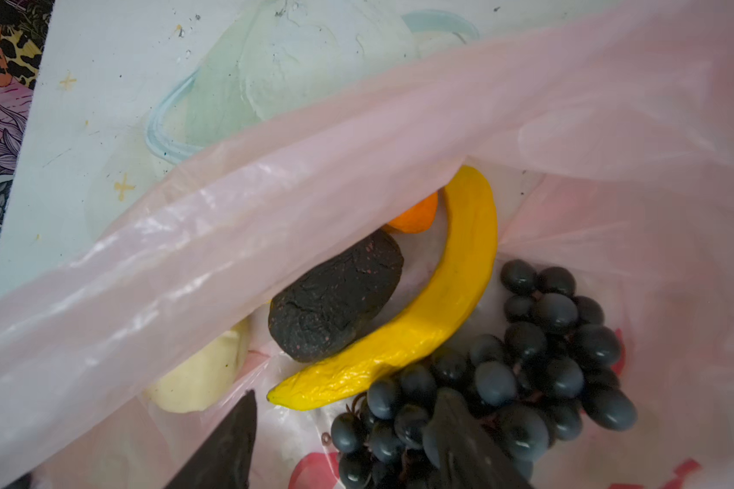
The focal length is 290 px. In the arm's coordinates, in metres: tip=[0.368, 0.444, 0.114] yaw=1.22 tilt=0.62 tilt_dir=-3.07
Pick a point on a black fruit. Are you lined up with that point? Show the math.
Black fruit: pixel (335, 299)
Spot straight below the gripper: (379, 353)
Error right in the picture ≈ -0.019 m
Error up in the picture ≈ 0.029 m
Picture right, in the arm's axes = (cos(yaw), sin(yaw)) = (cos(1.22), sin(1.22)) = (0.344, 0.939)
Picture up, in the arm's axes = (-sin(yaw), cos(yaw)) = (-0.939, 0.344)
Move = error right * picture right + error up * picture up = -0.019 * (0.344, 0.939) + 0.029 * (-0.939, 0.344) = (-0.034, -0.008) m
Target = tip + move = (0.368, 0.444) + (-0.034, -0.008) = (0.334, 0.436) m
Length of the move = sqrt((-0.034)^2 + (-0.008)^2) = 0.035 m
Lined up (within 0.02 m)? 0.035 >= 0.02, so no
